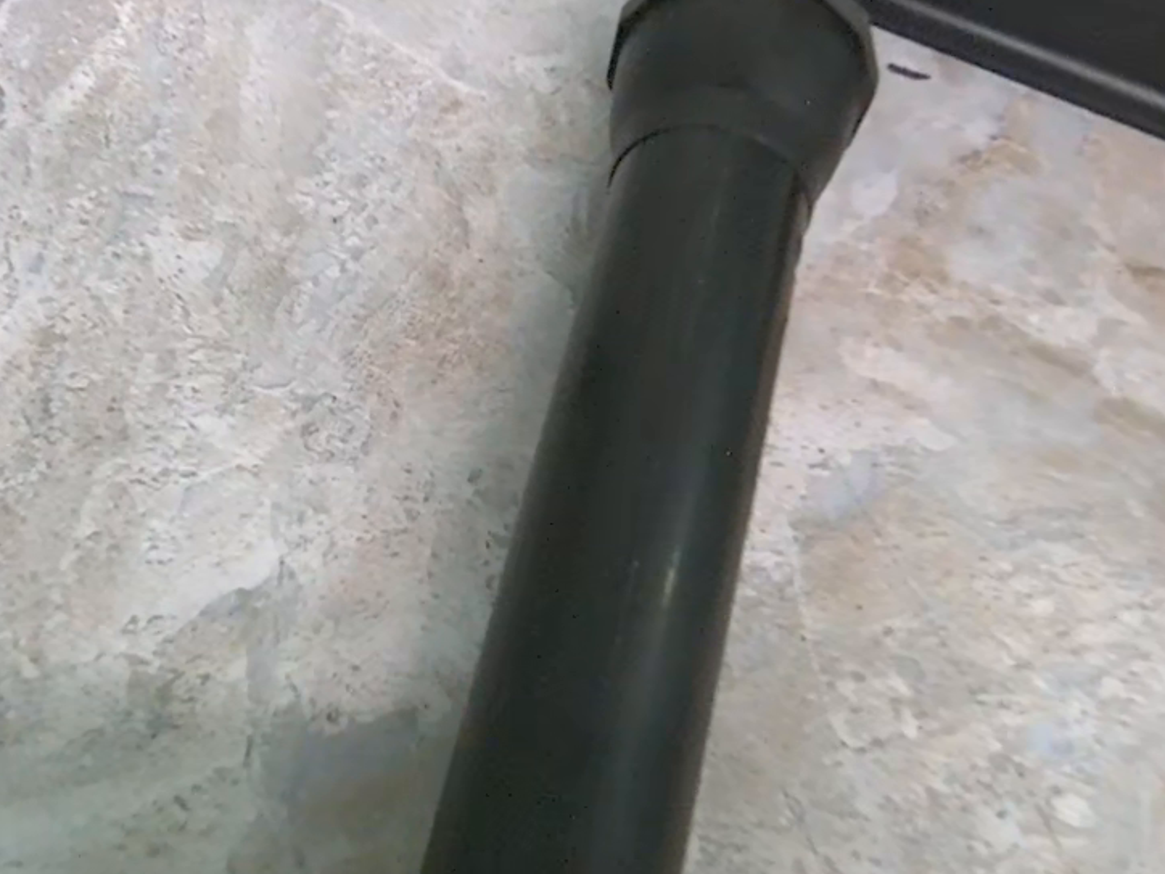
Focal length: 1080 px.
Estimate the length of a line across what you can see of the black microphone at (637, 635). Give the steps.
True size ≈ 3.1 cm
Edges: (497, 604), (723, 655)
Size in the image = √((723 − 497)² + (655 − 604)²) = 232 px
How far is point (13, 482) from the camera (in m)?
0.19
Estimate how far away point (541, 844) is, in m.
0.13
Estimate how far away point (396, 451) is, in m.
0.19
